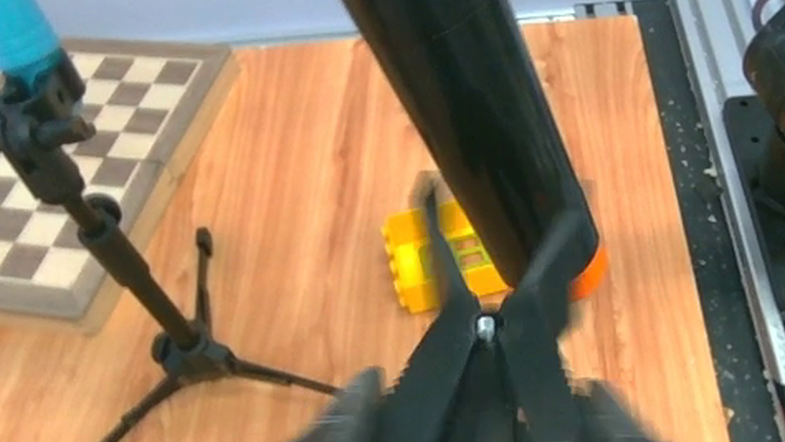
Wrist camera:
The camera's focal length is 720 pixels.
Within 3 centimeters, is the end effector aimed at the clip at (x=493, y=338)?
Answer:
Yes.
